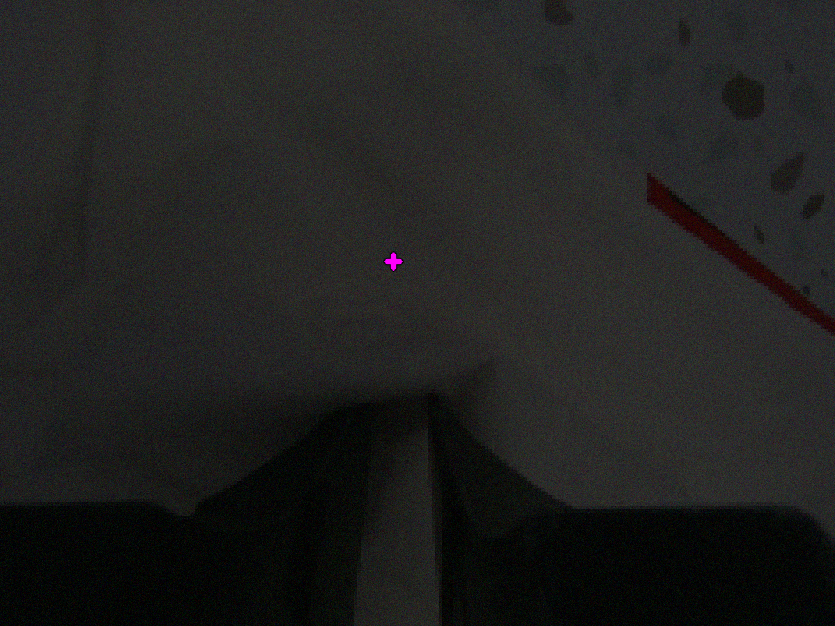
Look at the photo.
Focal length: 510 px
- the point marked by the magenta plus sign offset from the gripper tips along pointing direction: 3.4 centimetres
